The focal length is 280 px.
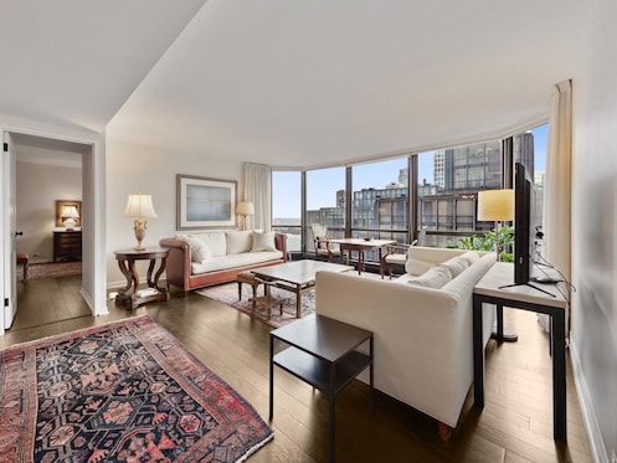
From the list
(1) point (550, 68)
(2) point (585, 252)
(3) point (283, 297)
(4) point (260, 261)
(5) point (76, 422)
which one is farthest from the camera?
(4) point (260, 261)

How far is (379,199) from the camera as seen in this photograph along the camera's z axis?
5.98 metres

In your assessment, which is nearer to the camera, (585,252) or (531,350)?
(585,252)

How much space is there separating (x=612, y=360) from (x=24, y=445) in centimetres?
283

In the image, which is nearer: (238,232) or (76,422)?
(76,422)

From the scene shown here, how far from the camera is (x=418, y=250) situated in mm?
3665

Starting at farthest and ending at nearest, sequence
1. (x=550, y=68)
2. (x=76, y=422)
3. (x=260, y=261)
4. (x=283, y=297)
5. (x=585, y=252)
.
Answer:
(x=260, y=261) → (x=283, y=297) → (x=550, y=68) → (x=585, y=252) → (x=76, y=422)

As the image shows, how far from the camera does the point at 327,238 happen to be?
642 centimetres

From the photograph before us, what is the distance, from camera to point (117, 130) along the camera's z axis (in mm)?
3702

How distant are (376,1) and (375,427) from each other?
2357 mm

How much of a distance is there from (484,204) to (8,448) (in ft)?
12.7

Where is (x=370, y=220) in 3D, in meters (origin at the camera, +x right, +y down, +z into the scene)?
(1.27, -0.26, 6.18)

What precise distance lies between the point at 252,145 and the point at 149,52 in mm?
3057

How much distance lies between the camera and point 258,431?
1557mm

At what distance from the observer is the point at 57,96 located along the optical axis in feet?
6.95

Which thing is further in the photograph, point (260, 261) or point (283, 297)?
point (260, 261)

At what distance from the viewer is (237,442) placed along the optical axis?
1.48 meters

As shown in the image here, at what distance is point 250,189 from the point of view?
610 centimetres

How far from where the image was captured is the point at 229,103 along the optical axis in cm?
287

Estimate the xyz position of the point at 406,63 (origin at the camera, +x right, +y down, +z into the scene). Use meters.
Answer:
(0.75, -1.33, 2.24)

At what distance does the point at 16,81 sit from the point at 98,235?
1703 mm

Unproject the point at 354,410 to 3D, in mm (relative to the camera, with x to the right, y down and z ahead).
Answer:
(260, 1070, 1790)

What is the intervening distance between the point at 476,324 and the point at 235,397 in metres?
1.54
